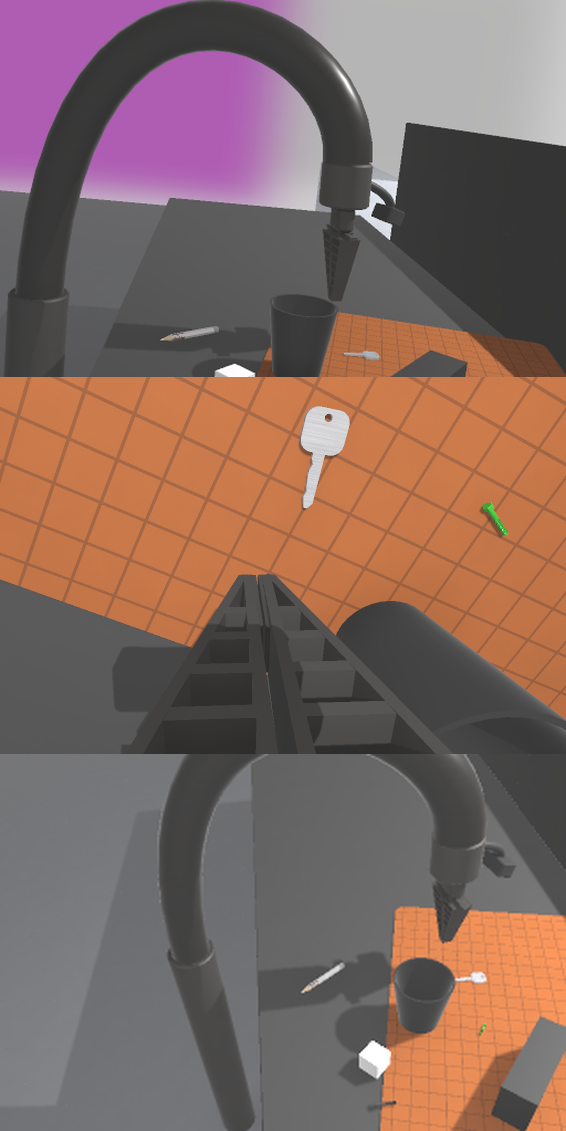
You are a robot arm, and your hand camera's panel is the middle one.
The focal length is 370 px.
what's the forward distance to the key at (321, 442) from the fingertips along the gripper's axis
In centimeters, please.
approximately 7.1 centimeters
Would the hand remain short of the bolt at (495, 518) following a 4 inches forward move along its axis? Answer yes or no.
no
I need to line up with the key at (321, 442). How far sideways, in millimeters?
38 millimeters to the right
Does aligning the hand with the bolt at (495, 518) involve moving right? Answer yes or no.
yes
